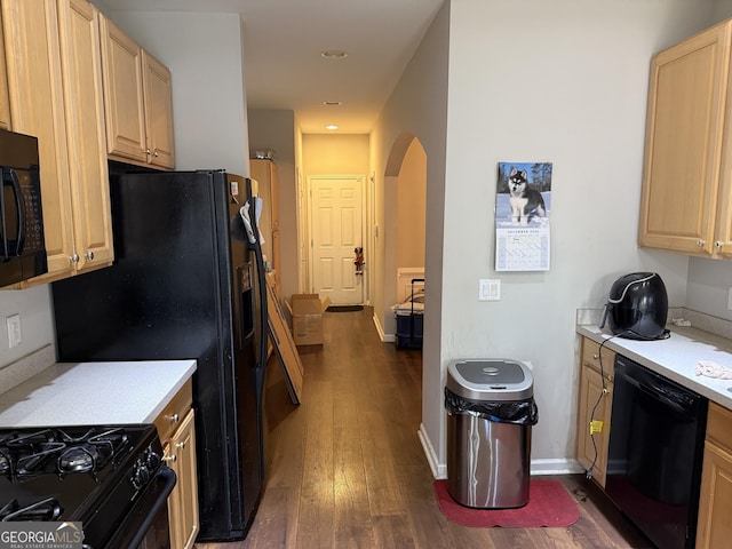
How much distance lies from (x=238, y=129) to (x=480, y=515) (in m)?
2.48

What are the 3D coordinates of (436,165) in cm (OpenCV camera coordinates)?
(41, -64, 287)

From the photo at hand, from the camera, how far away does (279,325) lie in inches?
159

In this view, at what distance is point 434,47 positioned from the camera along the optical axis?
2869 millimetres

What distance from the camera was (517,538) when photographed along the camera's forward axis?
2348 mm

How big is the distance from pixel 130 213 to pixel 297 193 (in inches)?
156

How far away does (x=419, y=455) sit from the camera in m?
3.15

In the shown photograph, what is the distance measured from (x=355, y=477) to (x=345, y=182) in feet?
17.9

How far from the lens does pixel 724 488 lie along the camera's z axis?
5.82 ft

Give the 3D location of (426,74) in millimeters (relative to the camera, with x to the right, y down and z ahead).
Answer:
(380, -1263, 3105)

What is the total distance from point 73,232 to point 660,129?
2.73 m

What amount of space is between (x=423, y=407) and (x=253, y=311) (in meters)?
1.52

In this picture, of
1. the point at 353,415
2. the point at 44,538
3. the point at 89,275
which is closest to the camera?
the point at 44,538

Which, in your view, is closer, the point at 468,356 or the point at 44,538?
the point at 44,538

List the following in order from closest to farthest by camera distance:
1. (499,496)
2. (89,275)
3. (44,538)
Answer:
(44,538), (89,275), (499,496)

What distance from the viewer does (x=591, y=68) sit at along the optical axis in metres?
2.61

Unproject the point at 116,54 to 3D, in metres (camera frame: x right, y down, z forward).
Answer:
(-1.03, -0.91, 2.03)

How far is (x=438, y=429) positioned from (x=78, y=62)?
249 cm

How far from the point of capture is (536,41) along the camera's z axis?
8.43 ft

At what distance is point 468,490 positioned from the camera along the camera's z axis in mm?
2539

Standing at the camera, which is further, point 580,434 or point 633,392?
point 580,434

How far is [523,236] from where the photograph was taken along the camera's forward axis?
267cm

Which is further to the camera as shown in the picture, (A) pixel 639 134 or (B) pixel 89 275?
(A) pixel 639 134
